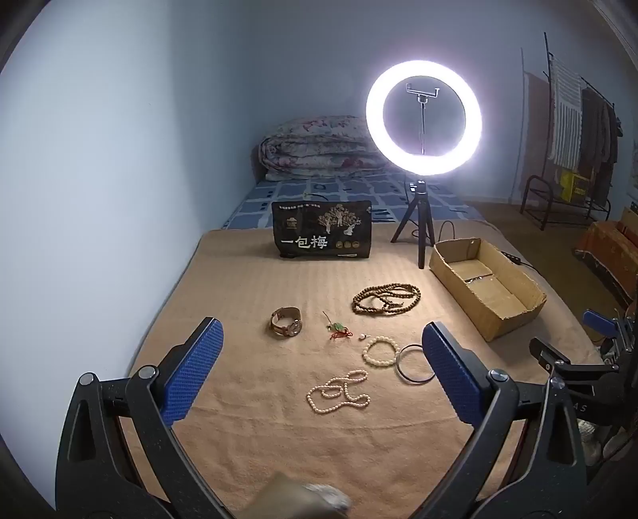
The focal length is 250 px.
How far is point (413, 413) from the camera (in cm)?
27.3
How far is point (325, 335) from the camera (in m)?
0.412
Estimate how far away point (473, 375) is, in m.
0.065
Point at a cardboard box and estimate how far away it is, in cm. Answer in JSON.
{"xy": [493, 290], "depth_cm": 45.6}
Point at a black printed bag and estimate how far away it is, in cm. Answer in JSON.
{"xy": [306, 228], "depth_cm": 58.9}
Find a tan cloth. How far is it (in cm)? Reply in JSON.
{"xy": [251, 424], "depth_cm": 27.1}
